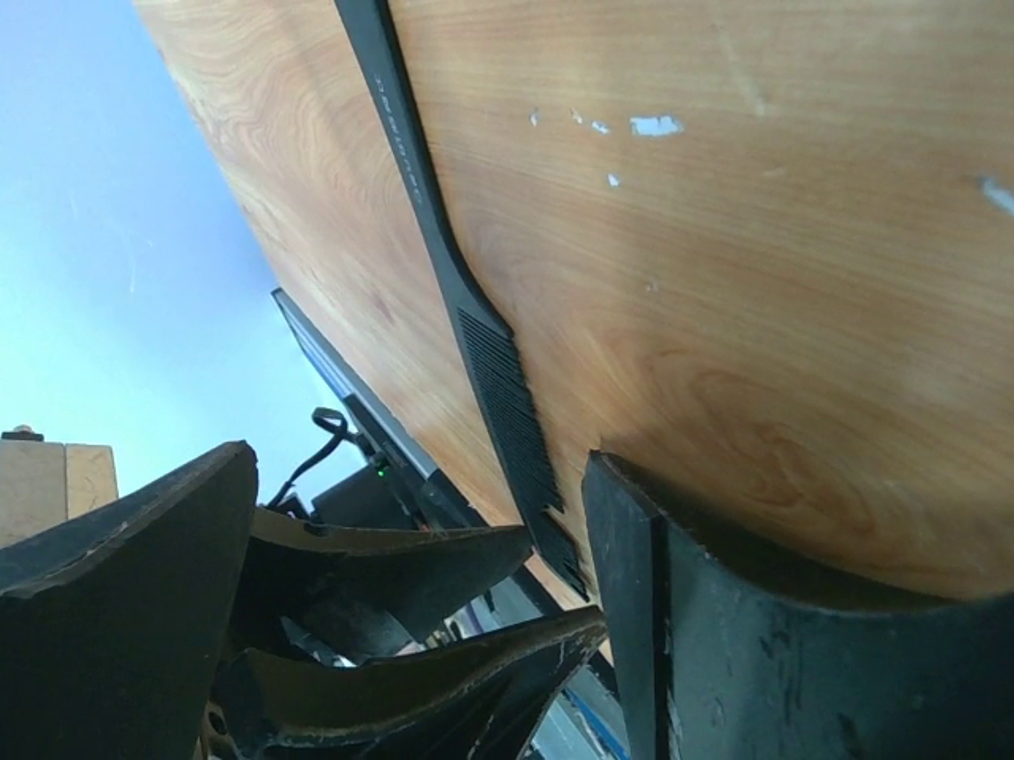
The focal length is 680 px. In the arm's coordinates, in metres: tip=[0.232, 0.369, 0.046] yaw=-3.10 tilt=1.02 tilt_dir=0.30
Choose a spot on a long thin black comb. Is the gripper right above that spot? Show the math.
Long thin black comb: at (484, 331)
Where the gripper would land: (546, 382)
Error right in the picture ~ -0.022 m
Error up in the picture ~ -0.005 m (measured in the arm's xy plane; from this camera angle, the point appears above the landing spot)
Picture right, in the arm's axes = (cos(yaw), sin(yaw)) = (cos(-3.10), sin(-3.10)) = (-0.999, -0.042)
Picture up, in the arm's axes = (-sin(yaw), cos(yaw)) = (0.042, -0.999)
Move = error right * picture right + error up * picture up = -0.022 * (-0.999, -0.042) + (-0.005) * (0.042, -0.999) = (0.022, 0.006) m
New position = tip + move = (0.232, 0.369) + (0.022, 0.006) = (0.254, 0.375) m
Distance to move = sqrt(0.022**2 + 0.006**2) = 0.023 m
Lined up (within 0.02 m)? 0.023 >= 0.02, so no
